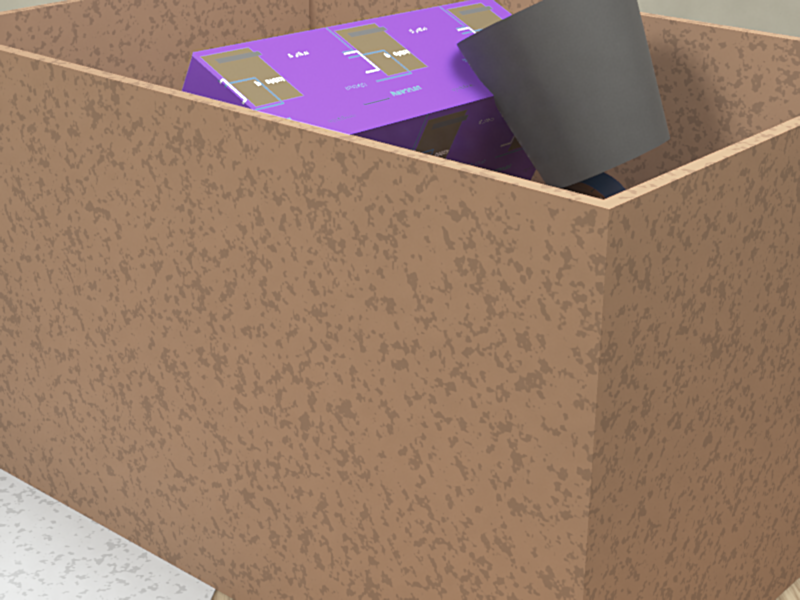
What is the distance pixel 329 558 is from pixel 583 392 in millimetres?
159

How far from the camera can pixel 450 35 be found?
0.674 metres

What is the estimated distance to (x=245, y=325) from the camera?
0.564 metres

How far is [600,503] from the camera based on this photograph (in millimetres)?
478

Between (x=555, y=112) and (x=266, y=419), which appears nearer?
(x=266, y=419)

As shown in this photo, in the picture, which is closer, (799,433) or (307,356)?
(307,356)

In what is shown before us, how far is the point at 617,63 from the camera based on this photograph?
2.031 ft

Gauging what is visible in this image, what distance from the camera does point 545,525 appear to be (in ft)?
1.602

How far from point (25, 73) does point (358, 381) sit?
0.209 metres

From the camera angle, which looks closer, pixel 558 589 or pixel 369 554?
pixel 558 589

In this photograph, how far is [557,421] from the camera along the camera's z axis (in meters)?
0.471

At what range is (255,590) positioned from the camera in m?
0.611

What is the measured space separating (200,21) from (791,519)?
40.7 cm

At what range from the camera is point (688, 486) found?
0.528 meters

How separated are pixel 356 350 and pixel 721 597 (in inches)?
7.30

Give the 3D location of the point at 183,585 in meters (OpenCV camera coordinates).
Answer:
(-0.095, 0.126, 0.633)

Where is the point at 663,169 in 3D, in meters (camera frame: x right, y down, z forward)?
(0.131, -0.065, 0.717)
